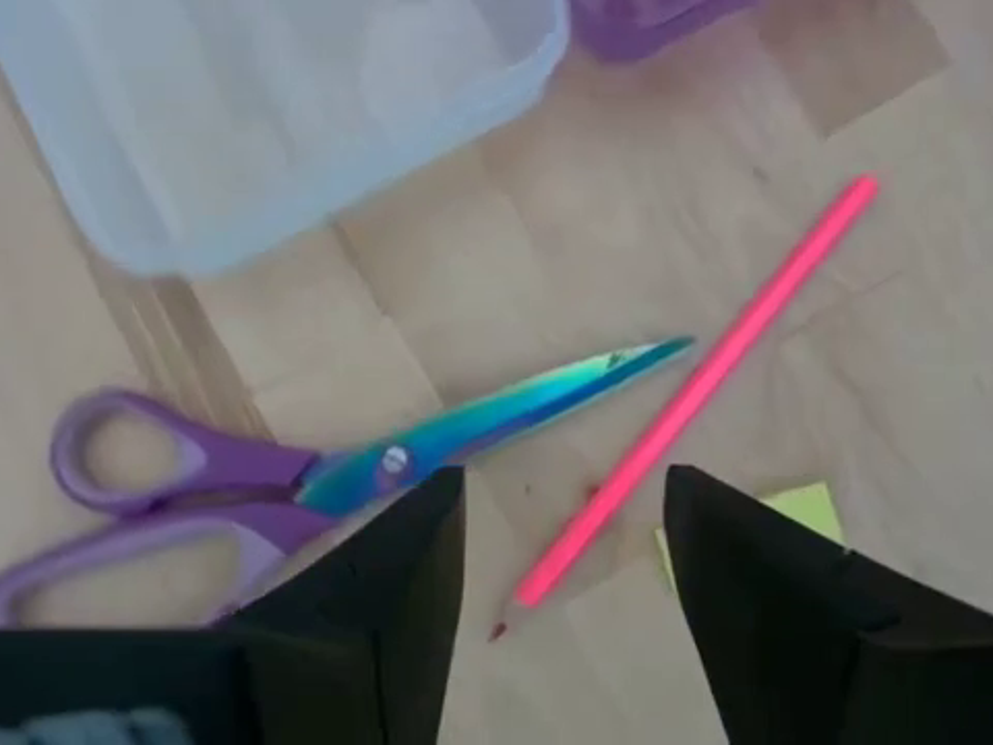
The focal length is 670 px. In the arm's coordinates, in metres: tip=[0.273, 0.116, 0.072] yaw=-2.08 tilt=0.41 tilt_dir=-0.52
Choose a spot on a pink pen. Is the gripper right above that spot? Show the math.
Pink pen: at (694, 394)
Spot straight below the gripper: (534, 455)
Gap right in the image: about 0.046 m
Gap up in the image: about 0.018 m
Image right, in the arm's axes = (cos(yaw), sin(yaw)) = (cos(-2.08), sin(-2.08)) = (-0.487, -0.873)
Image up, in the arm's axes = (-sin(yaw), cos(yaw)) = (0.873, -0.487)
Move = gap right * image right + gap up * image up = 0.046 * (-0.487, -0.873) + 0.018 * (0.873, -0.487) = (-0.007, -0.049) m
New position = tip + move = (0.273, 0.116) + (-0.007, -0.049) = (0.266, 0.067) m
Length of the move = sqrt((-0.007)^2 + (-0.049)^2) = 0.049 m
Lined up (within 0.02 m)? 0.049 >= 0.02, so no
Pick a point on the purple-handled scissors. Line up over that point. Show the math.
Purple-handled scissors: at (301, 487)
Spot straight below the gripper: (534, 455)
Gap right in the image: about -0.067 m
Gap up in the image: about -0.009 m
Image right, in the arm's axes = (cos(yaw), sin(yaw)) = (cos(-2.08), sin(-2.08)) = (-0.487, -0.873)
Image up, in the arm's axes = (-sin(yaw), cos(yaw)) = (0.873, -0.487)
Move = gap right * image right + gap up * image up = -0.067 * (-0.487, -0.873) + (-0.009) * (0.873, -0.487) = (0.025, 0.063) m
New position = tip + move = (0.273, 0.116) + (0.025, 0.063) = (0.298, 0.179) m
Length of the move = sqrt(0.025^2 + 0.063^2) = 0.068 m
Lined up to begin with (within 0.02 m)? 0.068 >= 0.02, so no
